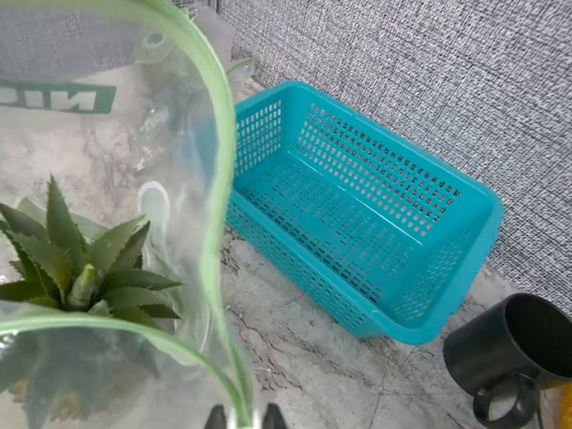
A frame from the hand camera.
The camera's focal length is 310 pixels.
Which edge of the photo, left or right, is the black mug farther from?
=> left
With col = int(2 * x / width), which index would the patterned plate seen at x=547, y=419 get, column 1 or column 0?
=> column 1
Poking the black mug so it moves toward the image's vertical centre line: left or right side?
=> right
